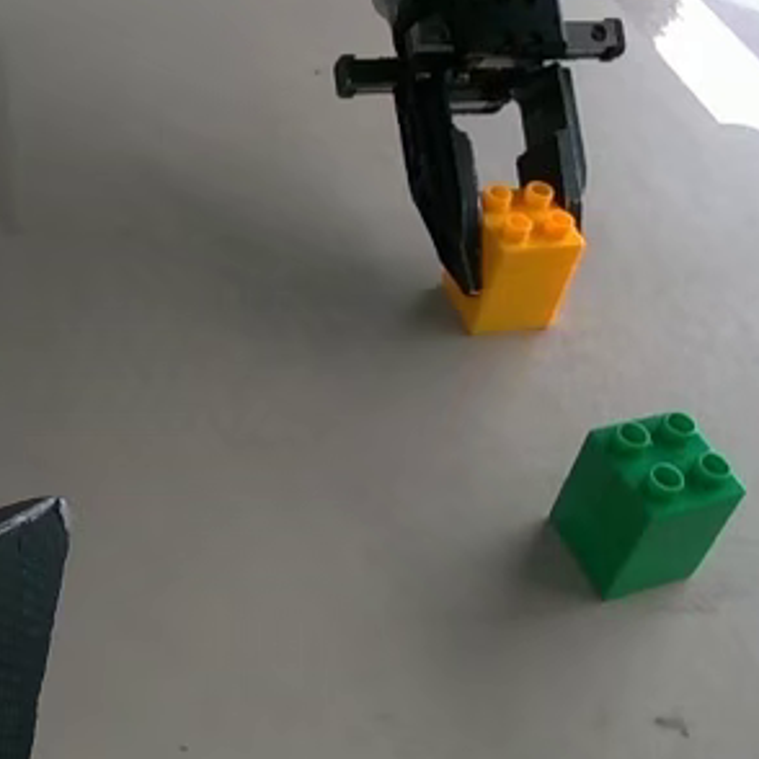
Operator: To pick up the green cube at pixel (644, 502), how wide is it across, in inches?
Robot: Around 1.8 in across.
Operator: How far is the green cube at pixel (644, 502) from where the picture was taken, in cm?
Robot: 24.2 cm from the camera.
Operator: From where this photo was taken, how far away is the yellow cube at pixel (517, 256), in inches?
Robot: Close to 12.1 in.
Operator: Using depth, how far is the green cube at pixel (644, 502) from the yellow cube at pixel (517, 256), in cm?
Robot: 9.5 cm or so.
